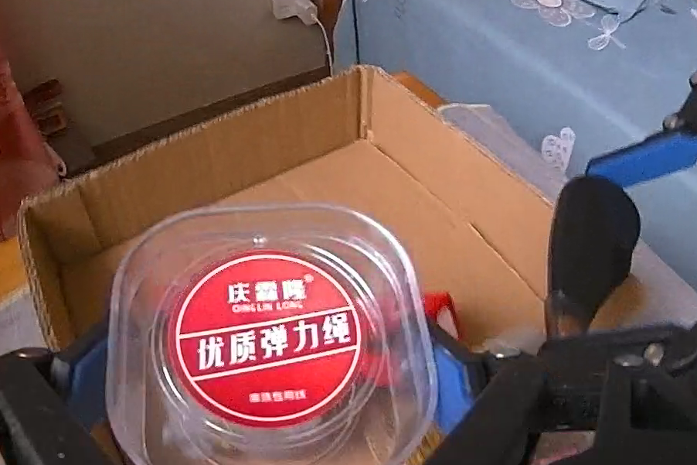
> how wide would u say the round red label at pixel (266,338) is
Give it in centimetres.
About 4.2 centimetres
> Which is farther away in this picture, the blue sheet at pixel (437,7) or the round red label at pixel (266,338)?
The blue sheet
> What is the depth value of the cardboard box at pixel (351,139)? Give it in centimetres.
About 39.8 centimetres
